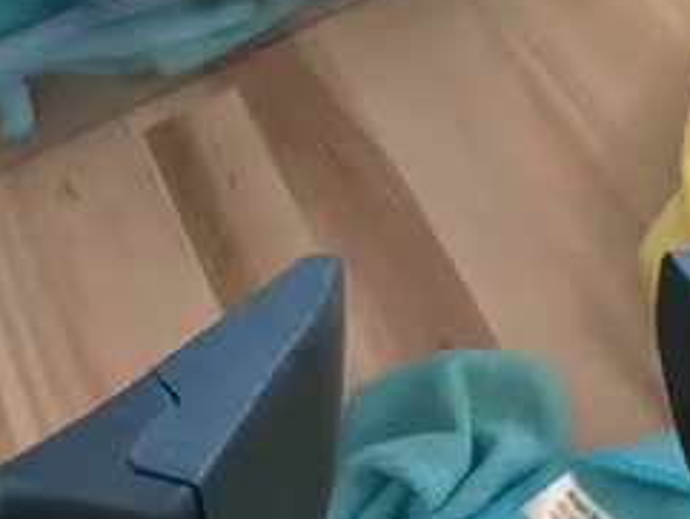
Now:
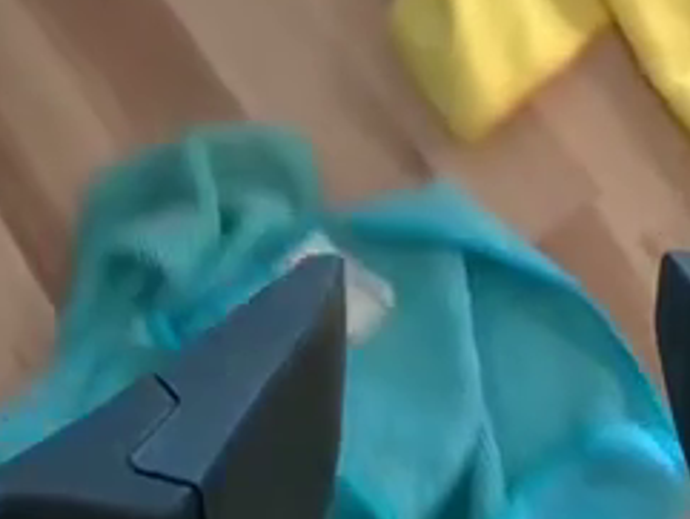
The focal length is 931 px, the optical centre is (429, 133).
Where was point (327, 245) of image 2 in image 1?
[573, 483]
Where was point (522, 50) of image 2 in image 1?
out of view
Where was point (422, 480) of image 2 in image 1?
out of view
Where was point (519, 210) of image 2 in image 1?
out of view
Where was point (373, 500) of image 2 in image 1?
out of view
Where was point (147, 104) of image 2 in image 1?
[408, 321]
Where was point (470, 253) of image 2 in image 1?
out of view
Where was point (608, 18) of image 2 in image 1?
out of view
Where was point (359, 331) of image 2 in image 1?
out of view
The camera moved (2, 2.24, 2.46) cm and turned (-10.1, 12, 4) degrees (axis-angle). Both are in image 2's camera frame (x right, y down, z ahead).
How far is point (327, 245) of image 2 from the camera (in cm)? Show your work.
Same point in image 1: (573, 483)
Lens distortion: small
Corrected for the turn = (573, 483) rotated by (10.1, -12, -4) degrees = (391, 299)
Parallax in x = 391 − 327 = 64 px
Pixels from centre = 391 − 429 = -38 px
Depth = (focal length × move right − pixels from centre × move ahead) / parallax = (931 × 2 − (-38) × 2.46) / 64 = (1862 − (-93.48)) / 64 = 1955.48 / 64 = 30.6 cm
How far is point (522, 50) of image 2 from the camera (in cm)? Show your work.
Same point in image 1: out of view, so can't triangulate
Depth ≈ 32.7 cm
